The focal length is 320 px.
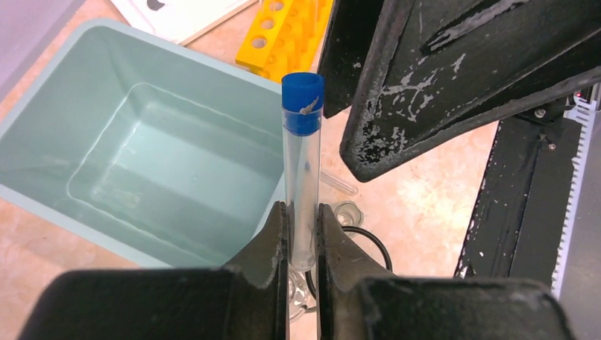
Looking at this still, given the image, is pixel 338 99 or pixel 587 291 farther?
pixel 587 291

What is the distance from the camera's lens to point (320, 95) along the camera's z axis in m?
0.091

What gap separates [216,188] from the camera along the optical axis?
1.463ft

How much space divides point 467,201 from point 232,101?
34.3 centimetres

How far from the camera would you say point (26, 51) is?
0.521 metres

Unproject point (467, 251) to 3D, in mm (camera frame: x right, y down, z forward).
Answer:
(222, 109, 422)

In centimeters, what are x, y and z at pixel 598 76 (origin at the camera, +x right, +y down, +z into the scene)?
(6.3, -2.0, 6.6)

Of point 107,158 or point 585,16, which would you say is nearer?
point 585,16

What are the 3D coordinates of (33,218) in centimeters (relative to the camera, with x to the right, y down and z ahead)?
(-36.2, 6.6, 43.7)

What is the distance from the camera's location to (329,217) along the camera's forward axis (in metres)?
0.121

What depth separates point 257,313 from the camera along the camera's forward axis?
0.048 meters

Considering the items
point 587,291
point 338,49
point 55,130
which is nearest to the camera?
point 338,49

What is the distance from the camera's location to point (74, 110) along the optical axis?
0.375 meters

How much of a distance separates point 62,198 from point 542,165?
63.6 centimetres

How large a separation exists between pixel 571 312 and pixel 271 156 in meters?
0.437

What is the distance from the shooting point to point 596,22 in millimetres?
68

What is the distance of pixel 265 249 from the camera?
0.300 ft

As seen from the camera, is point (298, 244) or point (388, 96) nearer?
point (388, 96)

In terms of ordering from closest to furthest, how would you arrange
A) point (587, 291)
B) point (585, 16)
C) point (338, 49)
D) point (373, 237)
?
point (585, 16), point (338, 49), point (373, 237), point (587, 291)

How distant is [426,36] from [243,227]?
0.390 m

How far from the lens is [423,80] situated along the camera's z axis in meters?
0.073

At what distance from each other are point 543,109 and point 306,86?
53.0 cm
